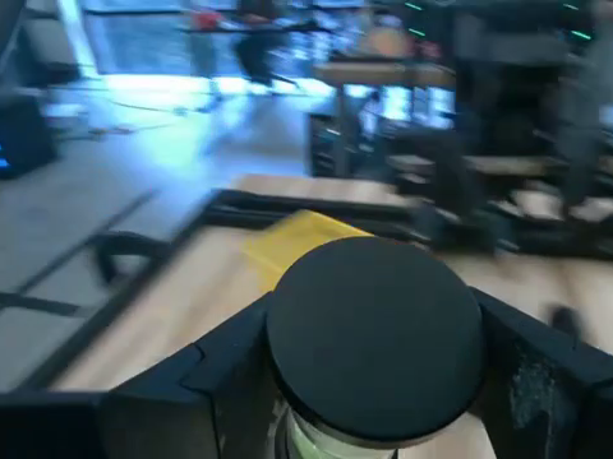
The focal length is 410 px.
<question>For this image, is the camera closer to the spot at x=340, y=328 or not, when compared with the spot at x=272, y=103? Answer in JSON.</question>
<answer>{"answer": true}</answer>
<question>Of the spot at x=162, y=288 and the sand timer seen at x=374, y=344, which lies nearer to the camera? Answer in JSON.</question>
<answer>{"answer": "sand timer seen at x=374, y=344"}</answer>
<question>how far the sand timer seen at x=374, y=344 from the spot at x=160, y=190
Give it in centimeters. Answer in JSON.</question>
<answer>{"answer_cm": 298.4}</answer>
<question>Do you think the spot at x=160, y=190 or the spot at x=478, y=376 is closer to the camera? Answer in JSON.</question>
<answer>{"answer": "spot at x=478, y=376"}</answer>
